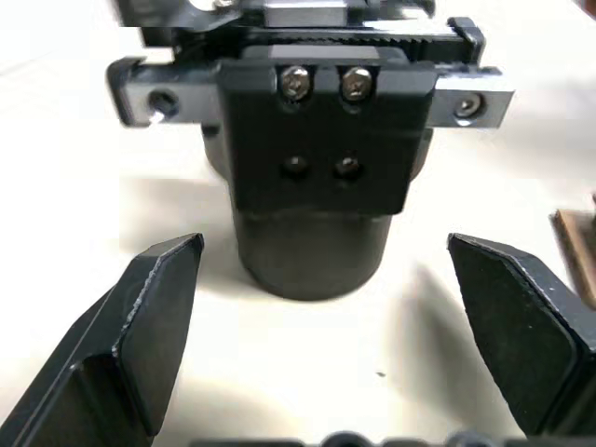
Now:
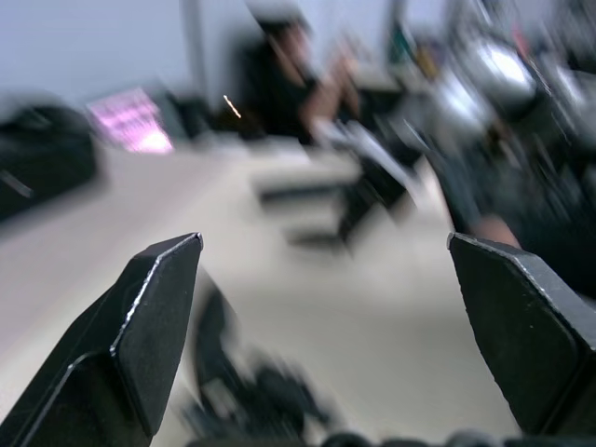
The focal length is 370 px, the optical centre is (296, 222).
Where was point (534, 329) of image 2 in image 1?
on the gripper
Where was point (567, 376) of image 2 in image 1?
on the gripper
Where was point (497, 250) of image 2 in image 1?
on the gripper
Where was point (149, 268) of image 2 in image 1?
on the gripper
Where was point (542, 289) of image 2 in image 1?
on the gripper
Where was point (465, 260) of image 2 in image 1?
on the gripper
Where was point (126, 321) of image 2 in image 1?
on the gripper
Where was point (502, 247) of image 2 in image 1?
on the gripper
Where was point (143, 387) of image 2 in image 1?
on the gripper
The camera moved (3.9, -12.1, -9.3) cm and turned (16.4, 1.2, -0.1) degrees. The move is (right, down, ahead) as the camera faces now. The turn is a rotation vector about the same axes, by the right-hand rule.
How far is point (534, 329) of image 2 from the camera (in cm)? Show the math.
Match in image 1: it moves with the camera, so can't triangulate
Depth ≈ 6.8 cm
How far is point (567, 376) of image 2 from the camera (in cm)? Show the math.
Match in image 1: it moves with the camera, so can't triangulate
Depth ≈ 6.1 cm
